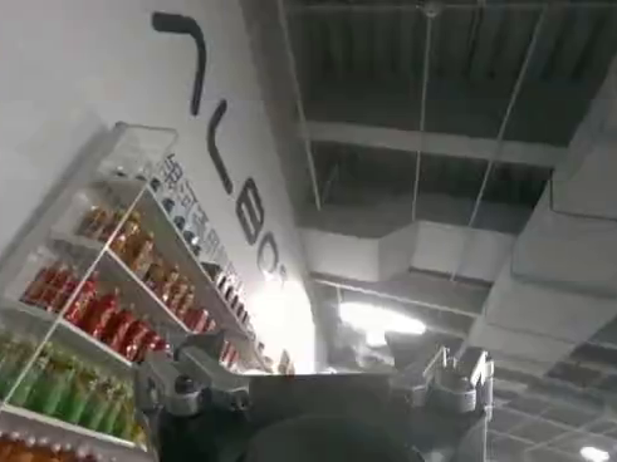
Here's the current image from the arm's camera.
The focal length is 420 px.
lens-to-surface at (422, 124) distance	3.6 meters
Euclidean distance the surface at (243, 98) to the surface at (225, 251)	1.2 meters
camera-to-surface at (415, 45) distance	3.5 meters
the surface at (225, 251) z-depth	3.5 meters
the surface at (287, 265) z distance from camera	5.1 meters
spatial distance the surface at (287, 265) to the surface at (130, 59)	3.4 meters
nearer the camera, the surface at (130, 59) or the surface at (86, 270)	the surface at (86, 270)
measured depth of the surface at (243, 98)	3.2 meters
